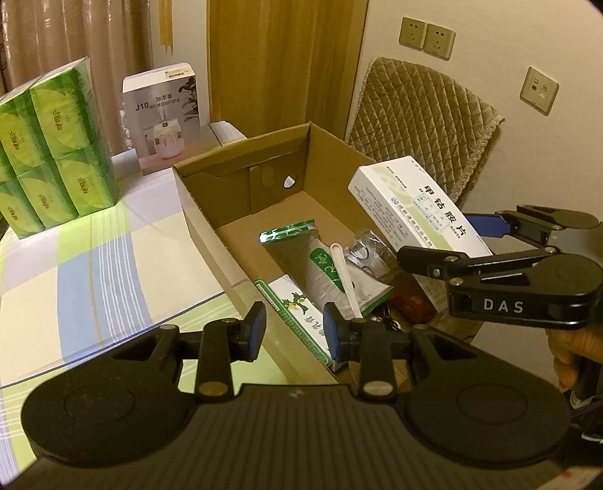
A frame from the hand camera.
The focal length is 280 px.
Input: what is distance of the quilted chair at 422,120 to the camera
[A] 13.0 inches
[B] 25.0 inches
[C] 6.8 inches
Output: B
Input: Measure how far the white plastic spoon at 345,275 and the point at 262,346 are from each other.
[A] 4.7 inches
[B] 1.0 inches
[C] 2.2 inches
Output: A
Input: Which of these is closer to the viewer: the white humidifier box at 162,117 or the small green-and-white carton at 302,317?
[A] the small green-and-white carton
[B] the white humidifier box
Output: A
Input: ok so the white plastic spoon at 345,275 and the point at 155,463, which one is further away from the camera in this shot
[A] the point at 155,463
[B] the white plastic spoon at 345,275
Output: B
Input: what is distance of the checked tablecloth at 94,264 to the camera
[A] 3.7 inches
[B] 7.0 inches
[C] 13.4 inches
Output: C
